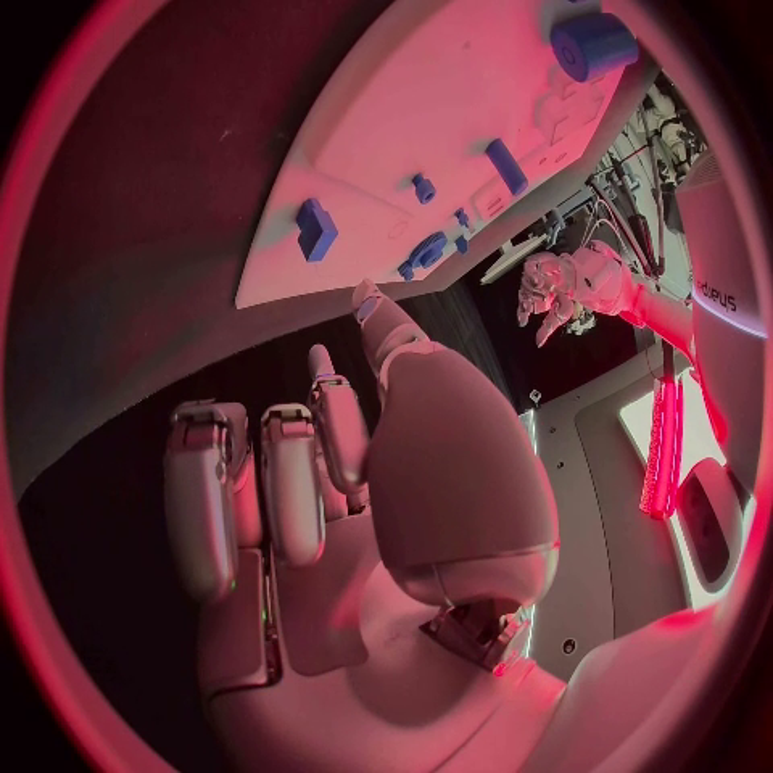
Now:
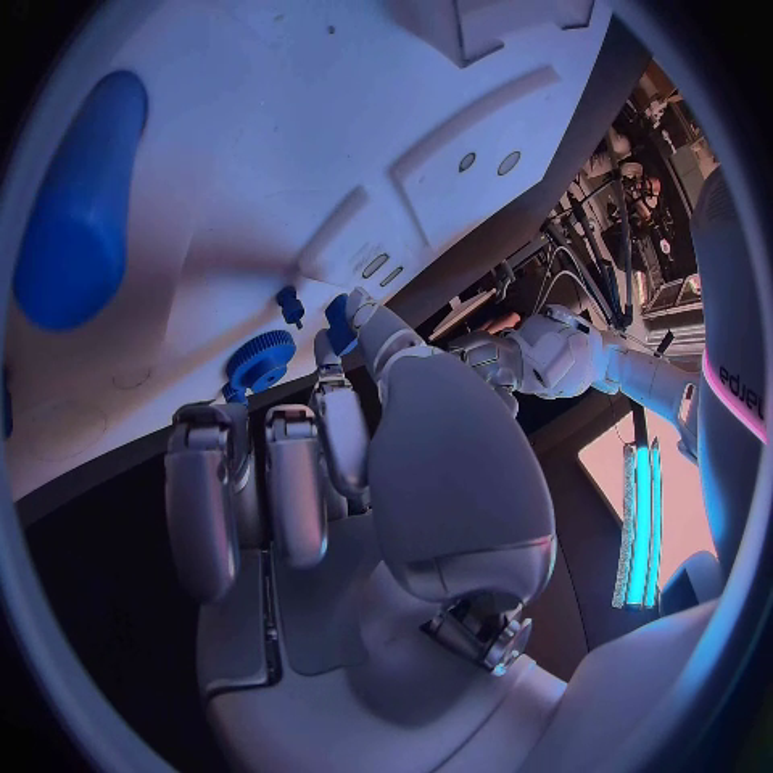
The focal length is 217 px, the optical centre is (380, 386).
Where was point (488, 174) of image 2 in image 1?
[550, 162]
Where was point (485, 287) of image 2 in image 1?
[536, 232]
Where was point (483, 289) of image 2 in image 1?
[534, 234]
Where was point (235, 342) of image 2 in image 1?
[429, 230]
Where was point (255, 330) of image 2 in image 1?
[438, 227]
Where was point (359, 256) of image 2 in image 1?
[492, 198]
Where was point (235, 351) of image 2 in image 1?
[424, 237]
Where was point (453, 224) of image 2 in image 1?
[529, 184]
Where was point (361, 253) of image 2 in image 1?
[494, 196]
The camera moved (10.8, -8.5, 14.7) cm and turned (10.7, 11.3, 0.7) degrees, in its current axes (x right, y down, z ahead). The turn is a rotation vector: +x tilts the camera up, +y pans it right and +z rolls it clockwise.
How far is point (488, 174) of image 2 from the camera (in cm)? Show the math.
In image 1: (550, 162)
Lens distortion: too large to triangulate
Depth by eye ≈ 11.5 cm
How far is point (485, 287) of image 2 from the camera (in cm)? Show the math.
In image 1: (536, 232)
Lens distortion: too large to triangulate
Depth by eye ≈ 141.9 cm
